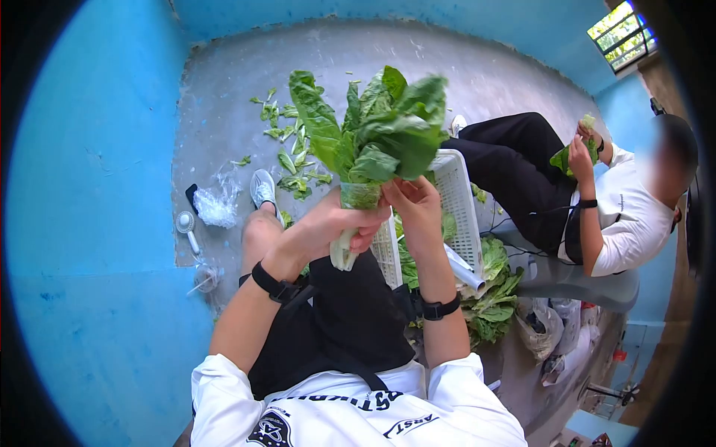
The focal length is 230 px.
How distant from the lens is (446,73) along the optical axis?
3.981 feet

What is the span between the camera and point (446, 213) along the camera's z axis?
946 millimetres

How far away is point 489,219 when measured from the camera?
3.779 feet

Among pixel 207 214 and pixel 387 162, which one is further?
pixel 207 214

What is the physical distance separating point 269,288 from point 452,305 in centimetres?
27.5

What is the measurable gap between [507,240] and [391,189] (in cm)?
85.0

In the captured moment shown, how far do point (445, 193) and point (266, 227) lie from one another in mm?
787

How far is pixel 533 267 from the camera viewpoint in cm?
115.5

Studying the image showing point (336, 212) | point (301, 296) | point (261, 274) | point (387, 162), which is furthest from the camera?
point (301, 296)

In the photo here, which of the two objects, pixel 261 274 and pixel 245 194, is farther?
pixel 245 194

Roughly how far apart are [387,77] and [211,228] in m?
0.946

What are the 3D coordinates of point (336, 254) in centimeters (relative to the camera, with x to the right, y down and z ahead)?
(-2.3, 3.9, 29.2)

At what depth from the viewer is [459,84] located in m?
1.214

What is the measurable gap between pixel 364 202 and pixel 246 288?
19.6 cm

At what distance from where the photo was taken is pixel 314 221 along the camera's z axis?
26.6 centimetres

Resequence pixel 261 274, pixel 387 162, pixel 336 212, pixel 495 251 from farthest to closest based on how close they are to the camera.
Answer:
1. pixel 495 251
2. pixel 261 274
3. pixel 336 212
4. pixel 387 162

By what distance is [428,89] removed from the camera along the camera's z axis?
0.670ft

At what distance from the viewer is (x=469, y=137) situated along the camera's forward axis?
3.267 feet

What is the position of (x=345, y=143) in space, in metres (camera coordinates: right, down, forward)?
(-0.010, -0.090, 0.244)

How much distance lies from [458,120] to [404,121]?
3.861ft

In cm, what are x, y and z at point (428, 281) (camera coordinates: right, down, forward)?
(10.9, 8.4, 32.2)

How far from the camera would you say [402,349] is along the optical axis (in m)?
0.439
